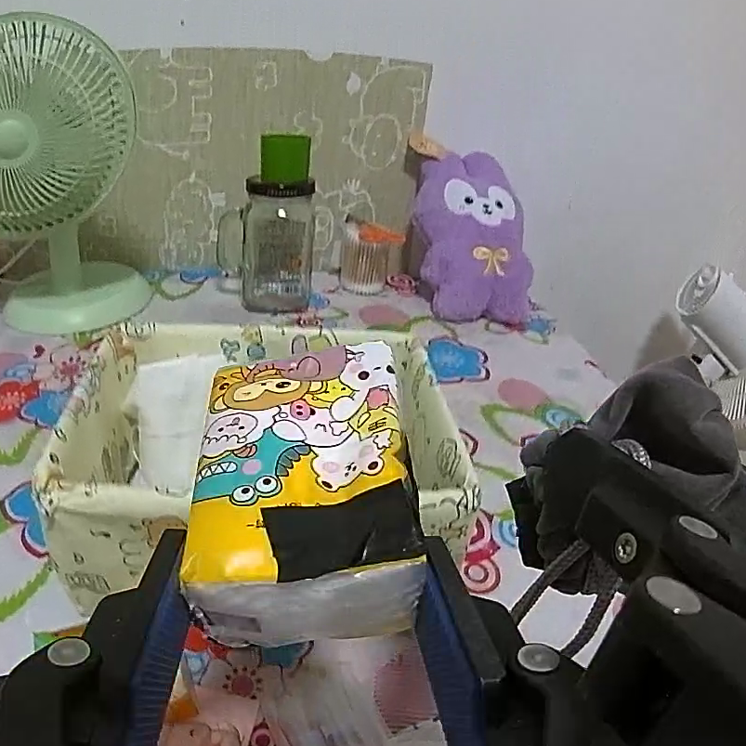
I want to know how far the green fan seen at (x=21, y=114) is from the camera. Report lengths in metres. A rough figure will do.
0.39 m
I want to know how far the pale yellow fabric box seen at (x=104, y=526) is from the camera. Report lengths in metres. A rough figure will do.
0.23 m
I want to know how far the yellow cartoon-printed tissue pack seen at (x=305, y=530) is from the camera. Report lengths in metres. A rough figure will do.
0.11 m
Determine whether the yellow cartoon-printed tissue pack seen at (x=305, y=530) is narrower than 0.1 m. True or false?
true
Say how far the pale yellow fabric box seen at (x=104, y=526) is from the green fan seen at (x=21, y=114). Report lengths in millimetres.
364 mm
